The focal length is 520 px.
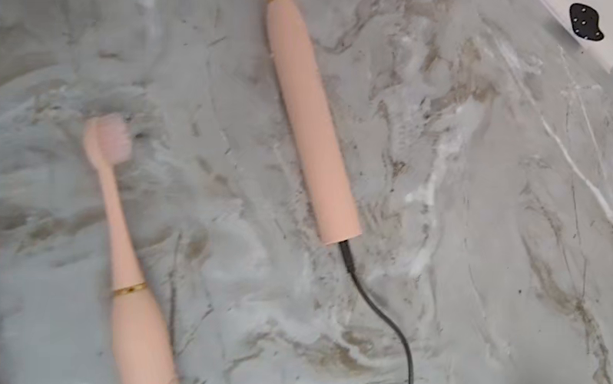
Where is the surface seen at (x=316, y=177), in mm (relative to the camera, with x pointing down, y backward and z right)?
(-7, -298, 8)

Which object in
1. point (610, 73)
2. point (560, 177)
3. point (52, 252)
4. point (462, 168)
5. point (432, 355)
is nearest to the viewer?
point (52, 252)

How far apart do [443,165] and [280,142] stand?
12.4cm

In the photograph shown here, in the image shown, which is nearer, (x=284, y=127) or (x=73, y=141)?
(x=73, y=141)

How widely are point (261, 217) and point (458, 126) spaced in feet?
0.548

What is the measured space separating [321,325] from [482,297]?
13.0cm

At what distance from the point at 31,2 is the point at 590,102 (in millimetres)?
430

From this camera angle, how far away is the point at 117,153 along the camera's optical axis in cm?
25.3

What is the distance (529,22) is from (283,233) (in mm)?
288

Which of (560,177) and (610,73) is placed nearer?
(560,177)

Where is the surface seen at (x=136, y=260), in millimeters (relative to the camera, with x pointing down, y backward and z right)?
(30, -253, -75)

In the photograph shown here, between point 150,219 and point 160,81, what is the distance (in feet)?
0.222

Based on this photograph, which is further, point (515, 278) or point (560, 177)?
point (560, 177)

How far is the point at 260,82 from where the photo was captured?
0.309 m

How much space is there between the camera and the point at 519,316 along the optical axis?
37.0 centimetres

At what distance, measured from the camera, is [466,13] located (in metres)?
0.392

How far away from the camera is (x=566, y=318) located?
39.3 centimetres

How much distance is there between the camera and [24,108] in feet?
0.846

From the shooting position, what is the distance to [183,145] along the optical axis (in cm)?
28.5

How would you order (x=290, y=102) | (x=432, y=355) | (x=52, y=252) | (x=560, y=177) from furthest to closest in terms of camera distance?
(x=560, y=177) → (x=432, y=355) → (x=290, y=102) → (x=52, y=252)

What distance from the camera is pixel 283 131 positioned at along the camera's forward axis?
311 millimetres

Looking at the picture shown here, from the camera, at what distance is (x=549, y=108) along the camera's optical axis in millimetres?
421

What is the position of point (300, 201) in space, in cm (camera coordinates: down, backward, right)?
(0.6, -30.9, -0.1)
